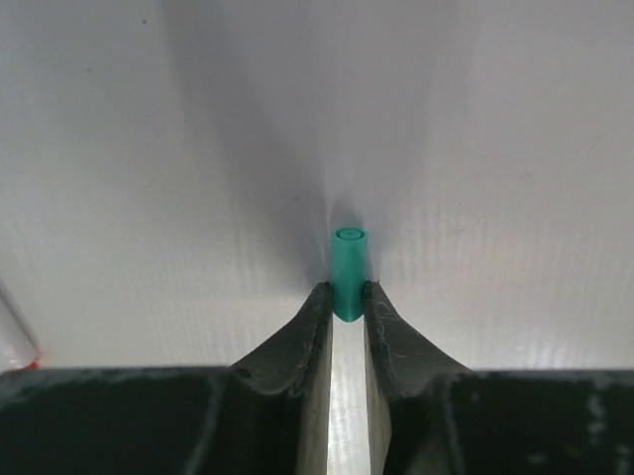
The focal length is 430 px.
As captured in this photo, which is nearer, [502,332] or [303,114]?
[303,114]

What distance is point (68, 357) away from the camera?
15.9 cm

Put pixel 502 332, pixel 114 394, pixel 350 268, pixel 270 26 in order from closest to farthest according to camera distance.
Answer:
pixel 114 394
pixel 270 26
pixel 350 268
pixel 502 332

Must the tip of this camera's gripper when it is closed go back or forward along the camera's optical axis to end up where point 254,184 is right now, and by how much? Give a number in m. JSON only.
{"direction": "back", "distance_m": 0.018}

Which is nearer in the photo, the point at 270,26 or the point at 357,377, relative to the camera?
the point at 270,26

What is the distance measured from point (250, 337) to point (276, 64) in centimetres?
9.4

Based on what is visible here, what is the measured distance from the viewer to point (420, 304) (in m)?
0.15

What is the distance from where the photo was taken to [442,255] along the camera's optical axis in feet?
0.47

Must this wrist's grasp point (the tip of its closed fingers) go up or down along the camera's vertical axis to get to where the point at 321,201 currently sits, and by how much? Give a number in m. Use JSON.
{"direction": "up", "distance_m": 0.030}

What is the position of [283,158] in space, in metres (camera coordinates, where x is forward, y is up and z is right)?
(0.127, 0.023, -0.010)

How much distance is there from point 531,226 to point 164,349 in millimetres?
137

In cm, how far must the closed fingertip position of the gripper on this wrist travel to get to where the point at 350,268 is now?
1.6

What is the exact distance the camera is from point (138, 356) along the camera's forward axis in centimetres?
16.0

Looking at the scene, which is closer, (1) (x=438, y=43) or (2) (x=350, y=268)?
(1) (x=438, y=43)

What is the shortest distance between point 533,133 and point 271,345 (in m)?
0.10

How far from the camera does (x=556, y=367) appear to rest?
167 millimetres

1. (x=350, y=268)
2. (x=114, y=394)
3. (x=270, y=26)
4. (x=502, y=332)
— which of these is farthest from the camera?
(x=502, y=332)

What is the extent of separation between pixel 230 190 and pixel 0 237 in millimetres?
73

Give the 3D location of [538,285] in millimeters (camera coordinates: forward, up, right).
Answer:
(149, -18, 81)

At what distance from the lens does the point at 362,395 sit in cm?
17.2

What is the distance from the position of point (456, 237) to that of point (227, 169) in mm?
77

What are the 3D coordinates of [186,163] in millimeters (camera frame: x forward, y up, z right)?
(128, 22, -38)

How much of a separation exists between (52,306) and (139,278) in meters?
0.03

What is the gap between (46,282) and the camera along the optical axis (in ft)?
0.48

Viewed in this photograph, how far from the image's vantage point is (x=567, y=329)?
0.16 m

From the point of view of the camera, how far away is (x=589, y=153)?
0.13 metres

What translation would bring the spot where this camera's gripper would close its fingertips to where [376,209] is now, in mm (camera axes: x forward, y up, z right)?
(-14, 27, 8)
